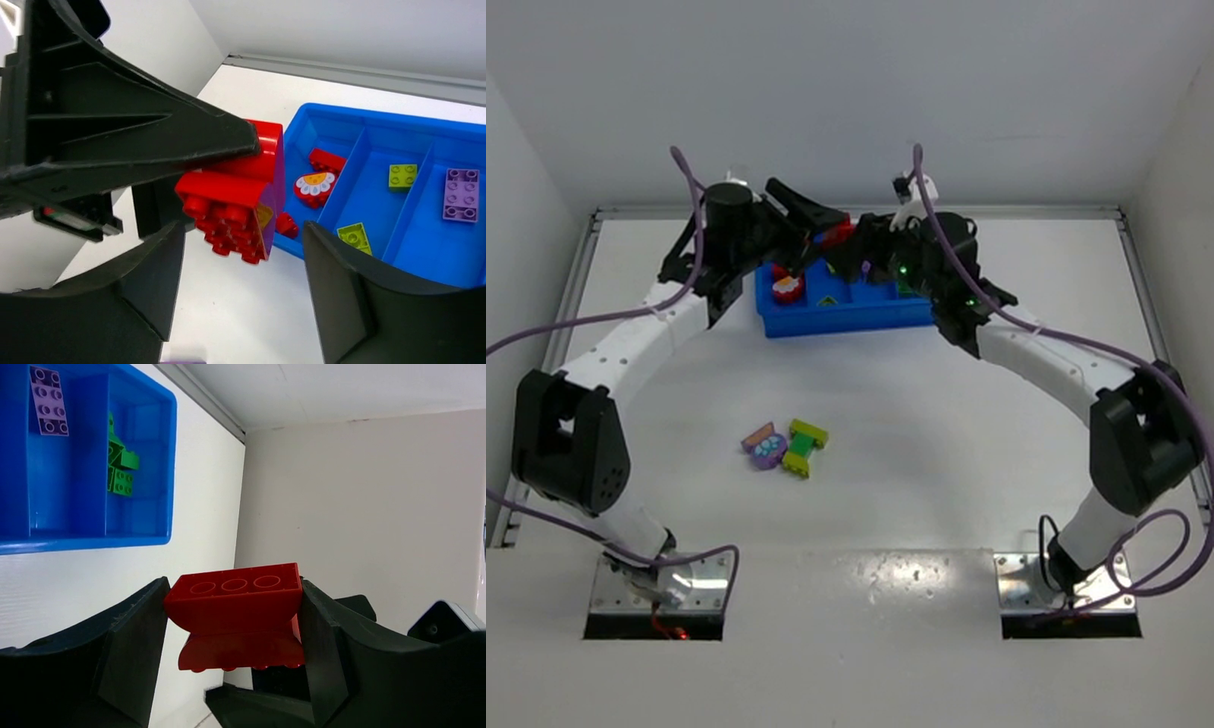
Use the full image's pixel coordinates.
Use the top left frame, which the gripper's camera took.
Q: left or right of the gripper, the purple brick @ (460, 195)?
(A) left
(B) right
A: B
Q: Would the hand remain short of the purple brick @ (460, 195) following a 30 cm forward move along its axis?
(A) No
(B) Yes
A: A
